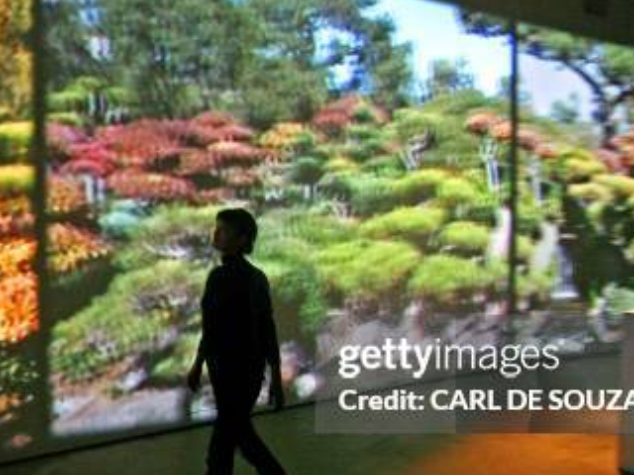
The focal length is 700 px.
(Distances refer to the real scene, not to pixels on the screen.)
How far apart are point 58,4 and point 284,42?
152cm

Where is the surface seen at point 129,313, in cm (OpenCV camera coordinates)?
(-109, 44, 396)

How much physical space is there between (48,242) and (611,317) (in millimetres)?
5314

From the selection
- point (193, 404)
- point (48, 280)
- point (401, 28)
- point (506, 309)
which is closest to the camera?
point (48, 280)

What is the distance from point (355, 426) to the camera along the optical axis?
4596mm

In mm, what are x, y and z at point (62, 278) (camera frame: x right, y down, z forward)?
(-1383, 221, 3660)

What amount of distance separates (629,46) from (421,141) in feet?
8.14

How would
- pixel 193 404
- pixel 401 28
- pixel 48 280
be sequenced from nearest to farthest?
pixel 48 280 < pixel 193 404 < pixel 401 28

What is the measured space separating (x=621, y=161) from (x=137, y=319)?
481cm

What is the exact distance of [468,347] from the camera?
587 cm

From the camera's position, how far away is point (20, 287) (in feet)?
11.5

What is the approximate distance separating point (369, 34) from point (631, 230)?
3.45m

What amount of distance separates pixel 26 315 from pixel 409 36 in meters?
3.30

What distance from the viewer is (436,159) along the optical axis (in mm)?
5498

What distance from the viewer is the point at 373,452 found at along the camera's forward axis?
405 cm

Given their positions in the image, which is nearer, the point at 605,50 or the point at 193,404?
the point at 193,404

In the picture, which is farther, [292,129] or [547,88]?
[547,88]

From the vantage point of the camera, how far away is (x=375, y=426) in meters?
4.63

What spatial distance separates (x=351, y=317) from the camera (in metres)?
5.06

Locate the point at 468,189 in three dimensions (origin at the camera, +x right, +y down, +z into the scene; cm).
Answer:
(115, -37, 570)

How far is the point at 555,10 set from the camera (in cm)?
600

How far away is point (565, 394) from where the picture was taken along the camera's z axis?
211 inches
